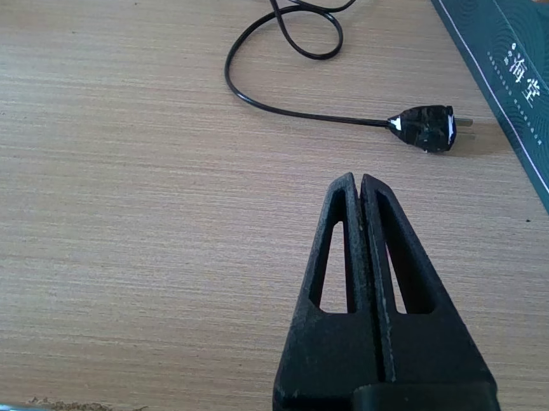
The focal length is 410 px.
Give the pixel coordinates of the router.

I don't see the router anywhere in the frame.

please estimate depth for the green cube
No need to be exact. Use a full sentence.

I can't tell, because I don't see any green cube.

the chunky plug or the spot at pixel (275, 81) nearer to camera
Use a full sentence.

Comparing the chunky plug and the spot at pixel (275, 81), the smaller distance from the camera belongs to the chunky plug.

What's the camera depth reading for the spot at pixel (263, 358)? No need to be exact. Use a full sentence.

The distance between the lens and the spot at pixel (263, 358) is 210 mm.

Can you tell how far the spot at pixel (135, 334) is from the camera? No need to be exact. Use a full sentence.

The z-distance from the camera to the spot at pixel (135, 334) is 222 mm.

